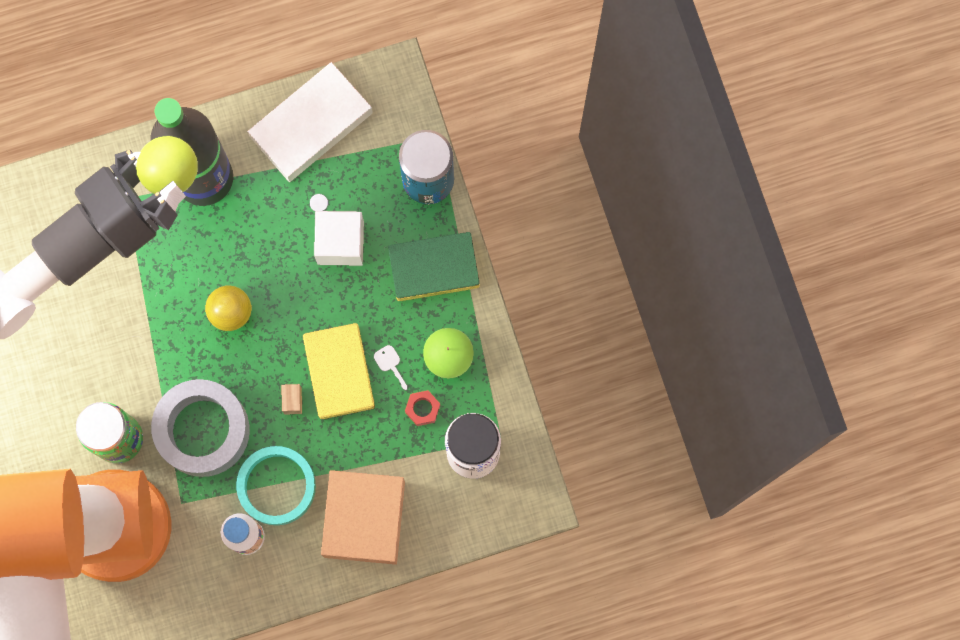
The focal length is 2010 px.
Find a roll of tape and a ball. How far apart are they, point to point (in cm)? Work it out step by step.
Roll of tape: at (249, 468), depth ~ 247.2 cm
Ball: at (228, 308), depth ~ 247.5 cm
Difference in the image plane ~ 19.9 cm
Depth difference = 247.5 - 247.2 = 0.3 cm
Distance = sqrt(difference in the image plane**2 + depth difference**2) = sqrt(19.9**2 + 0.3**2) = 19.9 cm
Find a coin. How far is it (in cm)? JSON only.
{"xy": [318, 202], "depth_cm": 255.4}
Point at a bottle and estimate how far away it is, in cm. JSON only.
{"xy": [204, 146], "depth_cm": 236.2}
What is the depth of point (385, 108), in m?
2.579
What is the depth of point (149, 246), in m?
2.546
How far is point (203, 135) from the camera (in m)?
2.356
